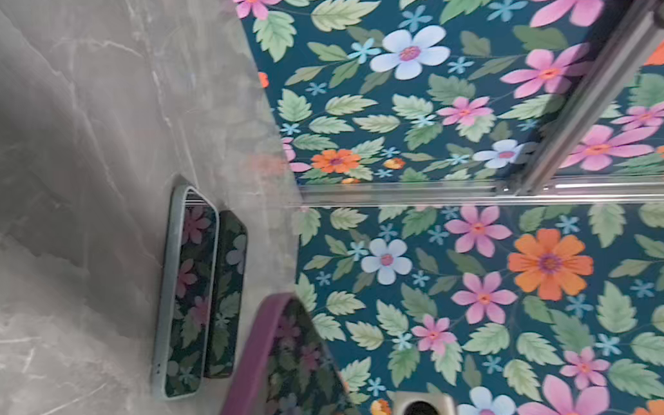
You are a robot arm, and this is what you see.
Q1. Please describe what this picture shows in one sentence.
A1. Phones in pale blue and purple cases are seen beside a grey marbled surface and a dark teal floral pattern, with a metal frame running across the view.

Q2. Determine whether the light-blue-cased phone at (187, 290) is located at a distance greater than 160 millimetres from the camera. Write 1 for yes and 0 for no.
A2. 1

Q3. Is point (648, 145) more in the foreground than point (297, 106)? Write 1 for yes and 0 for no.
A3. 0

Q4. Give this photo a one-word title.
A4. Phones

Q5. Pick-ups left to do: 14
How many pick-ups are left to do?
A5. 14 pick-ups

